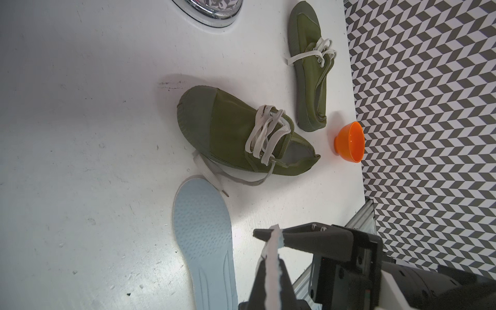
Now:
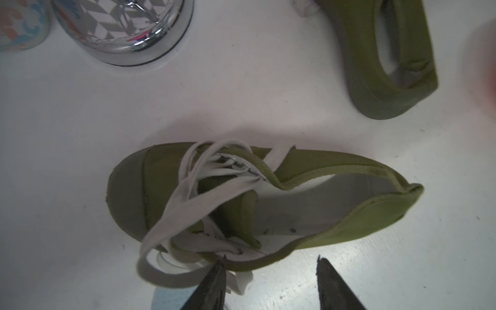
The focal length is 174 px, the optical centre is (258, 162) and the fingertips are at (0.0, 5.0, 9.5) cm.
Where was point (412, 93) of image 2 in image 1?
[319, 124]
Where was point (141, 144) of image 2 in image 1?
[187, 77]
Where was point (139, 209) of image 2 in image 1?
[207, 122]
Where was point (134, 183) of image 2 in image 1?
[208, 104]
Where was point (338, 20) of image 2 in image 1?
[302, 78]
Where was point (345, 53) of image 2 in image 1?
[300, 94]
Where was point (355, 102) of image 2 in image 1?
[298, 118]
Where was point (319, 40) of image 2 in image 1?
[290, 80]
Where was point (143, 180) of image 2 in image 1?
[215, 105]
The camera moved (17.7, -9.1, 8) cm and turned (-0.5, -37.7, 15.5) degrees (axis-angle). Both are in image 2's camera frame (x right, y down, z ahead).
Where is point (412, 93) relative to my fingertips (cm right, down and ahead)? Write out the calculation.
Match in image 1: (319, 124)
Lens distortion: small
With the camera's turn undone = (319, 124) rotated by (0.5, 37.7, -15.5) degrees = (495, 48)
Disparity in x = 495 - 412 = 83 px
Pixels from centre = 495 - 258 = 237 px
Depth = (focal length * move right - pixels from centre * move ahead) / disparity = (174 * 17.7 - 237 * 8) / 83 = (3079.8 - 1896) / 83 = 1183.8 / 83 = 14.3 cm
Right of the camera ~ 12.7 cm
Down from the camera ~ -5.4 cm
Offset = (right, down, depth) - fingertips = (12.7, -5.4, 14.3) - (0.0, 5.0, 9.5) = (12.7, -10.4, 4.8) cm
Between the fingers? no
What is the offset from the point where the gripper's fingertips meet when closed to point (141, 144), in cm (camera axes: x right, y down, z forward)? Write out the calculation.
Match in image 1: (187, 77)
Lens distortion: small
With the camera's turn undone = (187, 77) rotated by (0.5, 37.7, -15.5) degrees = (286, 87)
Disparity in x = 286 - 141 = 145 px
Pixels from centre = 286 - 258 = 28 px
Depth = (focal length * move right - pixels from centre * move ahead) / disparity = (174 * 17.7 - 28 * 8) / 145 = (3079.8 - 224) / 145 = 2855.8 / 145 = 19.7 cm
Right of the camera ~ -13.4 cm
Down from the camera ~ -2.0 cm
Offset = (right, down, depth) - fingertips = (-13.4, -2.0, 19.7) - (0.0, 5.0, 9.5) = (-13.4, -7.0, 10.2) cm
Between the fingers? no
